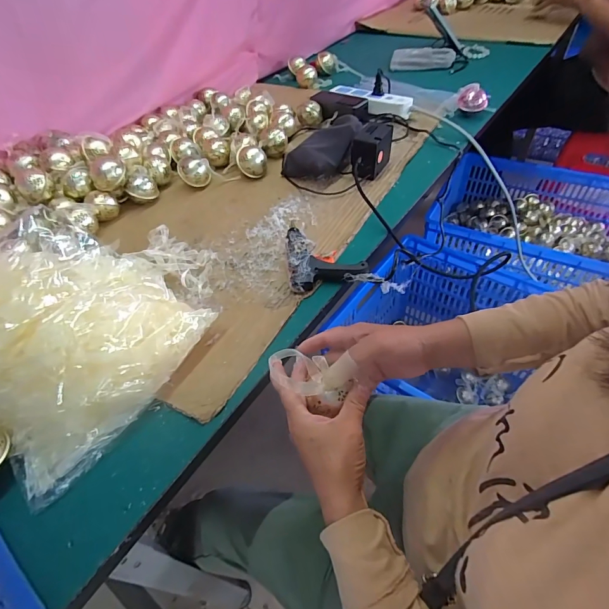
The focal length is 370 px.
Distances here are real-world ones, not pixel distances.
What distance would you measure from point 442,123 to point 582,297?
0.647m

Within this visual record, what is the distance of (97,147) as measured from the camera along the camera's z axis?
722 millimetres

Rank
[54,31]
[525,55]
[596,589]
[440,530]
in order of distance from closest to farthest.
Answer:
[596,589], [440,530], [54,31], [525,55]

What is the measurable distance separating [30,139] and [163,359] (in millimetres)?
683

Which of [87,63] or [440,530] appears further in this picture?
[87,63]

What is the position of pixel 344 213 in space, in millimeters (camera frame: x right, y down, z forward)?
(68, -158, 645)

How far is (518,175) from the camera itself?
1586 millimetres

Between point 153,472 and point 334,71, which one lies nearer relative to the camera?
point 153,472

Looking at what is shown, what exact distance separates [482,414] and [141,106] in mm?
1015

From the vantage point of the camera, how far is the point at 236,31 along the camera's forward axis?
99.9 centimetres

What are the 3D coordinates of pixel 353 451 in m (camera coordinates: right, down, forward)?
(0.043, 0.128, 0.327)

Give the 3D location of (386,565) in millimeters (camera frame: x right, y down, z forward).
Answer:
(63, 202, 289)

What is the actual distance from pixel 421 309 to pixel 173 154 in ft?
3.175

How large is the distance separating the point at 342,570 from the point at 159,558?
1.084 feet

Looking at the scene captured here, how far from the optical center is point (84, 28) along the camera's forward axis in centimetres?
78.2

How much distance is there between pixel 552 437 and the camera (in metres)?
0.232

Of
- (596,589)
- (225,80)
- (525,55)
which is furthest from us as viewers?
(525,55)

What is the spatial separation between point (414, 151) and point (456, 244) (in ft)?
1.760

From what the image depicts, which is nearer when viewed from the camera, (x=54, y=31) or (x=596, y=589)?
(x=596, y=589)

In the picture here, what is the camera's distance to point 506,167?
1590mm

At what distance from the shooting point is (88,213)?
0.642 metres

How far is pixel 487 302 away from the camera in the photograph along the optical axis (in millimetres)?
1133

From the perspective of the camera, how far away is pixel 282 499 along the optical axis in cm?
53.7
